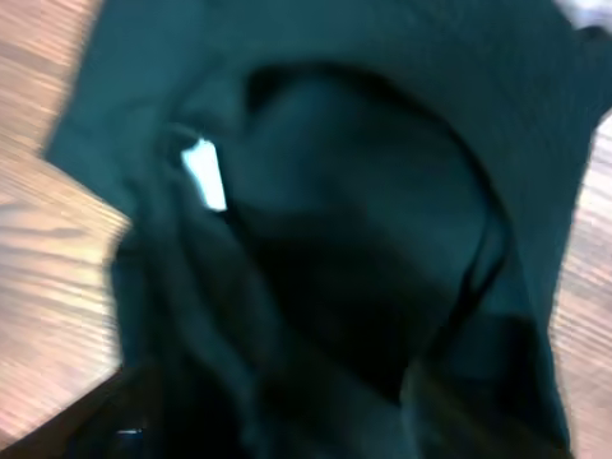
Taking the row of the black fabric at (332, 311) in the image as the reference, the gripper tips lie below it.
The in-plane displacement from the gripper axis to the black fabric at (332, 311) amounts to 0.026 m right and 0.062 m down.
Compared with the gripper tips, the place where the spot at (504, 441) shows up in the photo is lower.
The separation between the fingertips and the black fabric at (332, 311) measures 0.130 m.
